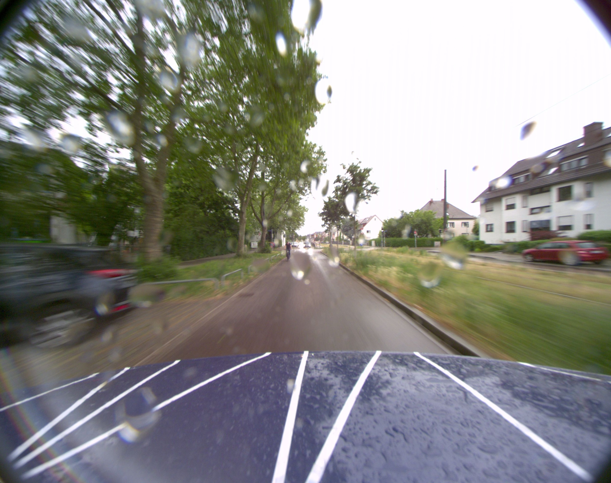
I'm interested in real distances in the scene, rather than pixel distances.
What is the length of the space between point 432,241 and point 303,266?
37997 mm

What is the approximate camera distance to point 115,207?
10203mm

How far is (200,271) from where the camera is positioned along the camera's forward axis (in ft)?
38.3

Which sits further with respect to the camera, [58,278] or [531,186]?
[531,186]

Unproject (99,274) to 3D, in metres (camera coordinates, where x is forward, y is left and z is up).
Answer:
(3.41, 3.29, -0.49)

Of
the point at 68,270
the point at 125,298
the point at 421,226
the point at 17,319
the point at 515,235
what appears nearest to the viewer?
the point at 17,319

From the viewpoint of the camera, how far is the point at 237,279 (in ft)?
30.4

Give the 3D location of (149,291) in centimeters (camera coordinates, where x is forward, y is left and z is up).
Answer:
(561, 411, -124)

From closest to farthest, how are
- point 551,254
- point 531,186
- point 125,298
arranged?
1. point 125,298
2. point 551,254
3. point 531,186

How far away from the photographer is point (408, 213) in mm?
46409

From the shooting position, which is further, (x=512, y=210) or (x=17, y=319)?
(x=512, y=210)

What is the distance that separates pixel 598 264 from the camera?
41.6 feet

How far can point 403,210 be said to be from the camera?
47.9 metres

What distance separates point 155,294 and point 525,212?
1345 inches

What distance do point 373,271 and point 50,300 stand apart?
847cm

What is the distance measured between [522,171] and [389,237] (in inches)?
1352

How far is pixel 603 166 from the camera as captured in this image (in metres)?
17.7

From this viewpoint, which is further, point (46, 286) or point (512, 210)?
point (512, 210)

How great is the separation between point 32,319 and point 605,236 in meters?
27.0

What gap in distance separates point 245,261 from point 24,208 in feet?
33.7

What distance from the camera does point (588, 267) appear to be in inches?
507

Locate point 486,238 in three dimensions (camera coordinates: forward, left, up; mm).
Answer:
(29654, -24860, 723)

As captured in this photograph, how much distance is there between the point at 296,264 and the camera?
15.8 metres
